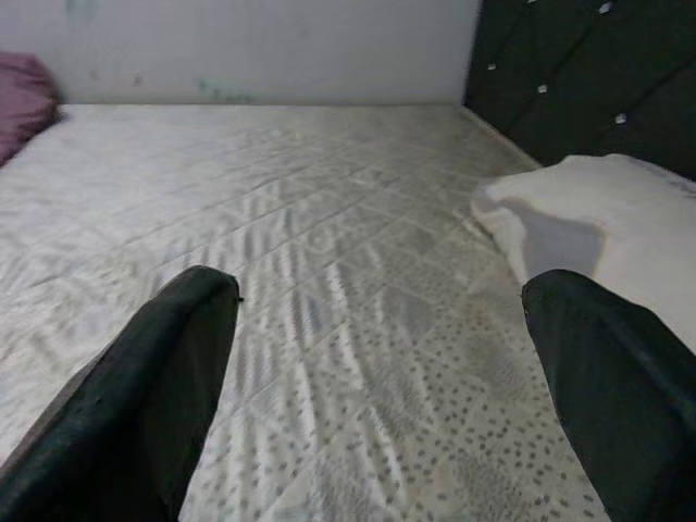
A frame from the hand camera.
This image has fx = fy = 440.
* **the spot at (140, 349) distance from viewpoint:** 0.06 m
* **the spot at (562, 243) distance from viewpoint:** 0.62 m
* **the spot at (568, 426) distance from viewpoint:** 0.09 m
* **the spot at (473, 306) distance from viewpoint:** 0.66 m
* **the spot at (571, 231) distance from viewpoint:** 0.62 m
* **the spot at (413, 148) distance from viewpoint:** 1.17 m
